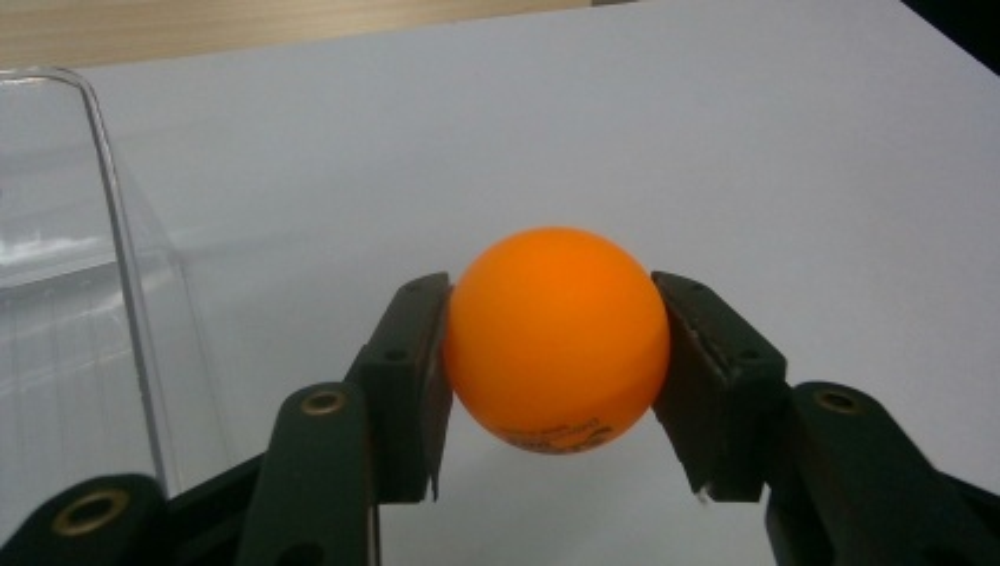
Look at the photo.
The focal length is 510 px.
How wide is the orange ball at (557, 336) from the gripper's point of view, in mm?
34
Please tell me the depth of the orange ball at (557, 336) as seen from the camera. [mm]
65
